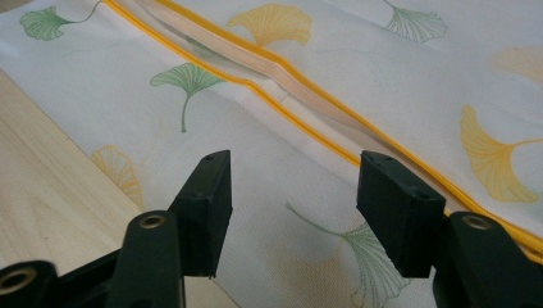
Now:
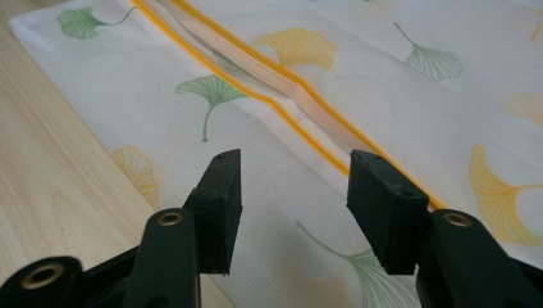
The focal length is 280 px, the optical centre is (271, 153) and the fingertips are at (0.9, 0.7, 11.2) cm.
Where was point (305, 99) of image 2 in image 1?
[285, 77]
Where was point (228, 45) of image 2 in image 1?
[200, 30]
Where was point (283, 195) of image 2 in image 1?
[270, 178]
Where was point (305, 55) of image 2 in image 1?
[281, 32]
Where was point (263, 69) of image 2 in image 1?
[239, 52]
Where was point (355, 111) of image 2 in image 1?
[338, 84]
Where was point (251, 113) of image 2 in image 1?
[230, 98]
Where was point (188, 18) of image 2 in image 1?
[157, 6]
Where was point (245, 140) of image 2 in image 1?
[225, 126]
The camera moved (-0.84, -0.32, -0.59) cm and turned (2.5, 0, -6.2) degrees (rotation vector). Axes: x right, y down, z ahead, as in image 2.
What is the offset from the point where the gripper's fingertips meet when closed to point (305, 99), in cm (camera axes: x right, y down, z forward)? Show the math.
Match in image 1: (285, 77)
Lens distortion: small
Without the rotation = (285, 77) rotated by (-2.5, 0, 6.2) degrees = (292, 92)
Disparity in x = 292 - 305 = -13 px
Pixels from centre = 292 - 271 = 21 px
Depth = (focal length × move right - pixels from centre × move ahead) / disparity = (280 × (-0.84) - 21 × (-0.59)) / (-13) = (-235.2 - (-12.39)) / (-13) = -222.81 / (-13) = 17.1 cm
Right of the camera = (x - centre x) × depth / focal length = (305 - 271) × 17.1 / 280 = 2.1 cm
Down from the camera = (y - centre y) × depth / focal length = (99 - 153) × 17.1 / 280 = -3.3 cm
From the fingertips = (right, down, depth) - fingertips = (2.1, -3.3, 17.1) - (0.9, 0.7, 11.2) = (1.2, -4.0, 5.9) cm
Between the fingers? no
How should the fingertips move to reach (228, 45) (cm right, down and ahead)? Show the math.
Match in image 1: (200, 30)
Lens distortion: small
Without the rotation = (200, 30) rotated by (-2.5, 0, 6.2) degrees = (214, 38)
Disparity in x = 214 - 228 = -14 px
Pixels from centre = 214 - 271 = -57 px
Depth = (focal length × move right - pixels from centre × move ahead) / disparity = (280 × (-0.84) - (-57) × (-0.59)) / (-14) = (-235.2 - 33.63) / (-14) = -268.83 / (-14) = 19.2 cm
Right of the camera = (x - centre x) × depth / focal length = (228 - 271) × 19.2 / 280 = -2.9 cm
Down from the camera = (y - centre y) × depth / focal length = (45 - 153) × 19.2 / 280 = -7.4 cm
From the fingertips = (right, down, depth) - fingertips = (-2.9, -7.4, 19.2) - (0.9, 0.7, 11.2) = (-3.8, -8.1, 8.0) cm
Between the fingers? no
